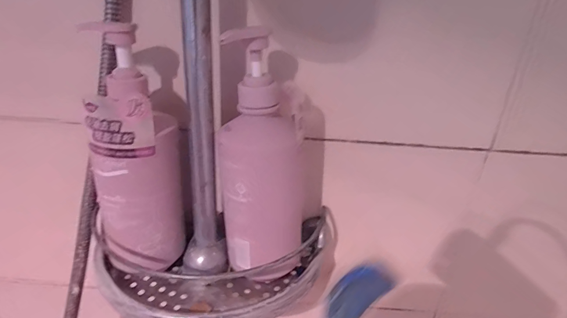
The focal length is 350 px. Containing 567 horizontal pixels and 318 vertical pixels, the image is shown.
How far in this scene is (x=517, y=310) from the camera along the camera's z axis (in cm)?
48.9

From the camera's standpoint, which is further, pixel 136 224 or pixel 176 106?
pixel 176 106

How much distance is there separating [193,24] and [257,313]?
0.266m

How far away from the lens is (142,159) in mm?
313

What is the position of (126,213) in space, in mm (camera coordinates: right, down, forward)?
(-148, 52, 332)

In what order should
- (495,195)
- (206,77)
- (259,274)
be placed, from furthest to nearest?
(495,195)
(259,274)
(206,77)

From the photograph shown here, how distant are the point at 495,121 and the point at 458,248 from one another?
175 millimetres

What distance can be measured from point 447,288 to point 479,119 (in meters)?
0.234

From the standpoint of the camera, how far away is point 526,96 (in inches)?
18.67

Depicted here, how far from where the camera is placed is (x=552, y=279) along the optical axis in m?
0.468

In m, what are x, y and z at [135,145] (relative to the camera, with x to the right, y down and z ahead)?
(-0.129, -0.012, 0.306)

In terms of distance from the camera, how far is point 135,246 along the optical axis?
1.139 ft

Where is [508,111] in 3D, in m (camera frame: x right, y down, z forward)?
(0.299, -0.063, 0.466)

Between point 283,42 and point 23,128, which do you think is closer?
point 283,42

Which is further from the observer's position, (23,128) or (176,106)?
(23,128)

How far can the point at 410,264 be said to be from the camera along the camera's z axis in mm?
463

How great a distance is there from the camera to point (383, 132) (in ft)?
1.499

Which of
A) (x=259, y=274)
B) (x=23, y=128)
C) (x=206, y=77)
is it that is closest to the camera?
(x=206, y=77)

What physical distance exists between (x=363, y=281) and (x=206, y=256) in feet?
0.611

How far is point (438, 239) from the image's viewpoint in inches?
17.89

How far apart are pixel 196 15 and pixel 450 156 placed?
0.327m

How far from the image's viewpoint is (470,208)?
0.436 metres

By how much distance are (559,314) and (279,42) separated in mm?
527
